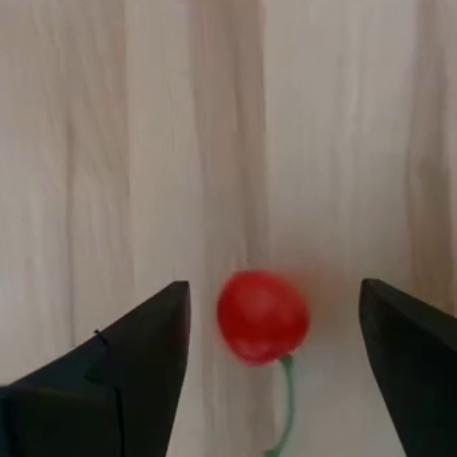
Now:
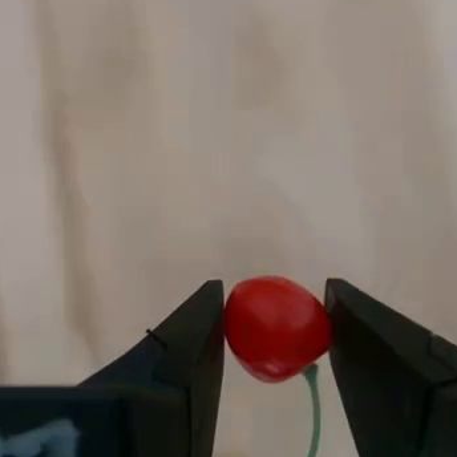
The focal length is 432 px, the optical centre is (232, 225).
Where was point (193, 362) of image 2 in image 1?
on the gripper
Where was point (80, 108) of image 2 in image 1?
out of view
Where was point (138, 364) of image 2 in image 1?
on the gripper
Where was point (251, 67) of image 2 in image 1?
out of view
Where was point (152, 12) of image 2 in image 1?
out of view
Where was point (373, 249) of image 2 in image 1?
out of view
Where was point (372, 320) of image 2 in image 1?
on the gripper
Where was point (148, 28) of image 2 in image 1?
out of view
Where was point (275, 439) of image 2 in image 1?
out of view
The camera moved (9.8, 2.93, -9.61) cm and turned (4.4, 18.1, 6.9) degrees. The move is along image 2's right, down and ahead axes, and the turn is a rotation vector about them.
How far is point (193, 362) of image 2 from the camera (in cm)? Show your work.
Same point in image 1: it moves with the camera, so can't triangulate
Depth ≈ 6.4 cm
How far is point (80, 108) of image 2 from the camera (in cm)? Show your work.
Same point in image 1: out of view, so can't triangulate
Depth ≈ 21.8 cm
